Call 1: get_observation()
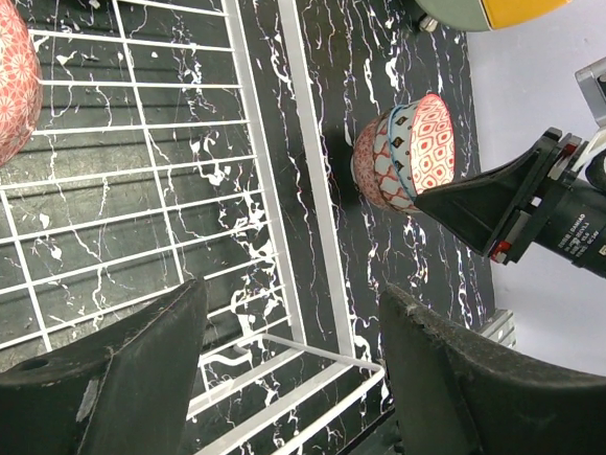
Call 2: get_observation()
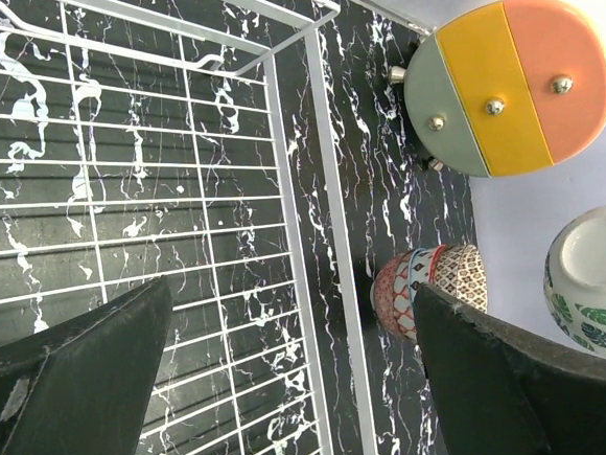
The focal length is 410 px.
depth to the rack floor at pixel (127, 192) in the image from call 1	29 cm
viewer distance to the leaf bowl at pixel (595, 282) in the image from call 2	27 cm
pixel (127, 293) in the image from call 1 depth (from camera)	29 cm
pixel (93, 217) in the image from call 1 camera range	28 cm
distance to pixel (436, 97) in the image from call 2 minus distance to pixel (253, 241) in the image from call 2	16 cm
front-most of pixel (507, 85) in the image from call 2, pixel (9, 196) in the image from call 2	Pixel (9, 196) in the image from call 2
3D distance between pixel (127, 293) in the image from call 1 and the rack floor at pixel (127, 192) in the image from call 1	7 cm
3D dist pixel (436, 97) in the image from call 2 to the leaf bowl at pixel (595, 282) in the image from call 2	36 cm
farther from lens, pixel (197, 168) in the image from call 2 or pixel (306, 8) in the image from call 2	Pixel (306, 8) in the image from call 2
